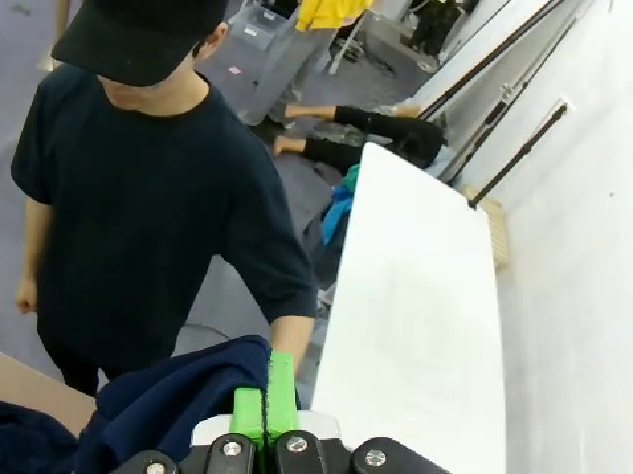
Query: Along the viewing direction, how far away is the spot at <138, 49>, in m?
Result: About 0.45 m from the camera.
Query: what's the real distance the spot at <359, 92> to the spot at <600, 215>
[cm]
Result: They're about 259 cm apart.
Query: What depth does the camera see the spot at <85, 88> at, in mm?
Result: It's about 627 mm away.
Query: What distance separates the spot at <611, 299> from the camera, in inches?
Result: Around 63 in.
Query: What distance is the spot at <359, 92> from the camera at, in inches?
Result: Estimated at 158 in.
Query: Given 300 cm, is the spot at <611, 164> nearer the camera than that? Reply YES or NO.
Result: YES
